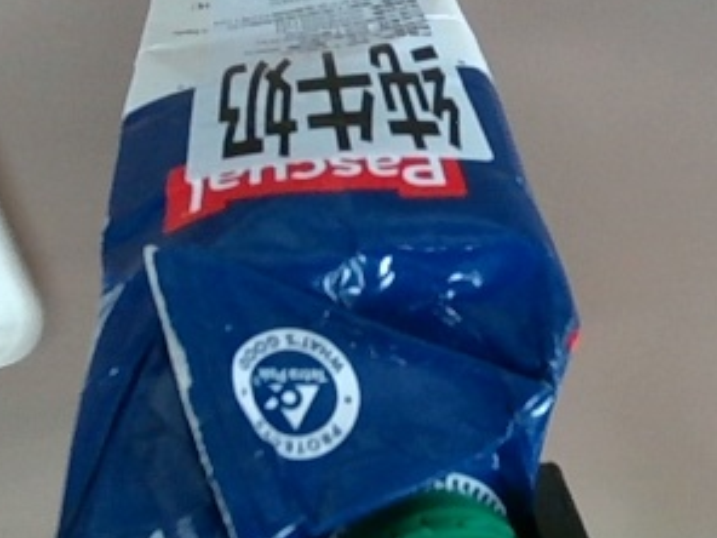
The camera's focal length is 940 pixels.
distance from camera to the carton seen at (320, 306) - 12.5 cm
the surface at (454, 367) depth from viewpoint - 12.5 cm
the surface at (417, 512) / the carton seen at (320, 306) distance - 2.9 cm
